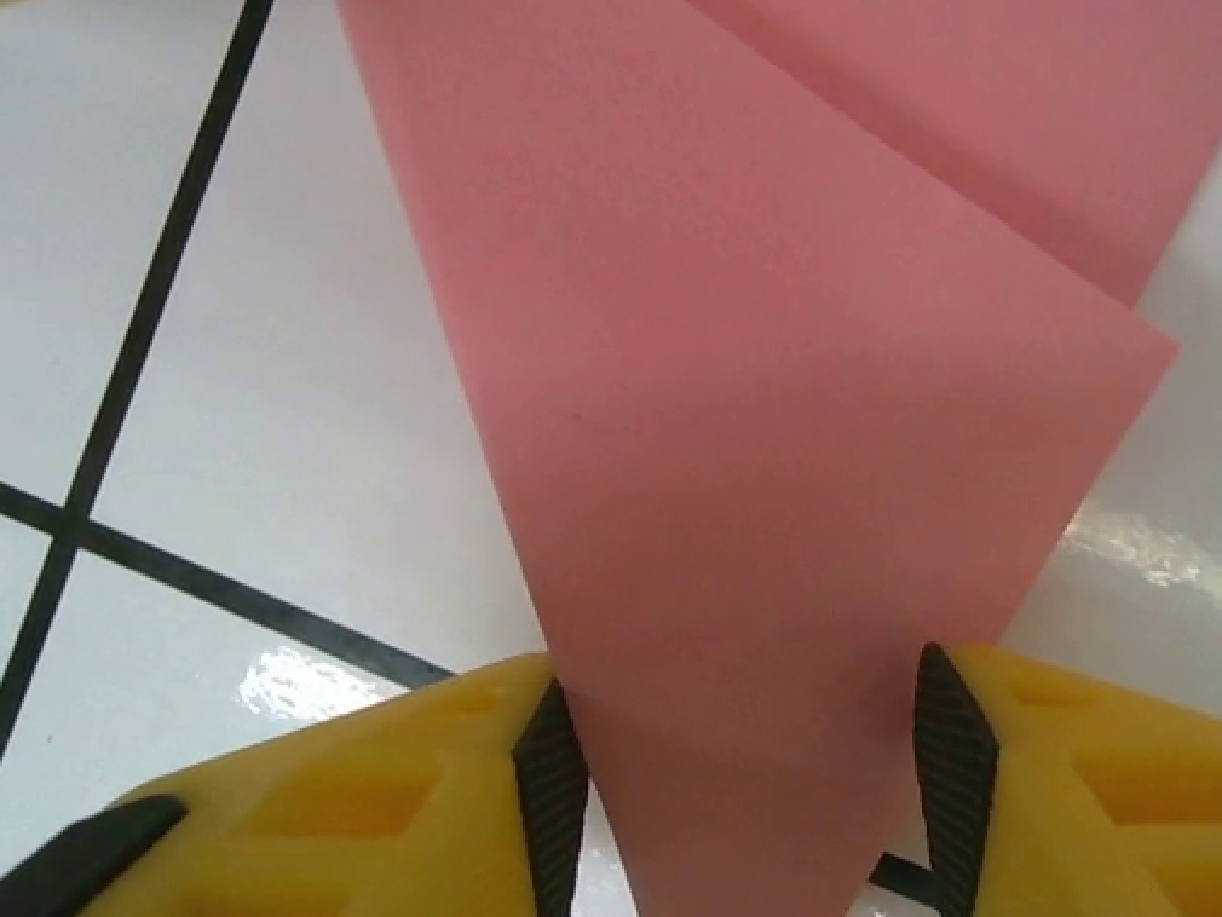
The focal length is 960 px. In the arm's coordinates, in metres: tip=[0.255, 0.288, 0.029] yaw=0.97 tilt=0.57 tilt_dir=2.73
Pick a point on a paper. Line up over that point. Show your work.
Paper: pixel (799, 414)
Where the gripper would land: (765, 671)
Gap right in the picture ≈ 0.004 m
Gap up in the picture ≈ 0.028 m
Picture right, in the arm's axes = (cos(yaw), sin(yaw)) = (cos(0.97), sin(0.97)) = (0.565, 0.825)
Picture up, in the arm's axes = (-sin(yaw), cos(yaw)) = (-0.825, 0.565)
Move = gap right · picture right + gap up · picture up = 0.004 · (0.565, 0.825) + 0.028 · (-0.825, 0.565) = (-0.021, 0.019) m
Goal = tip + move = (0.255, 0.288) + (-0.021, 0.019) = (0.234, 0.307) m
Distance to move = √((-0.021)² + 0.019²) = 0.028 m
Already lined up (within 0.02 m)? 0.028 ≥ 0.02, so no
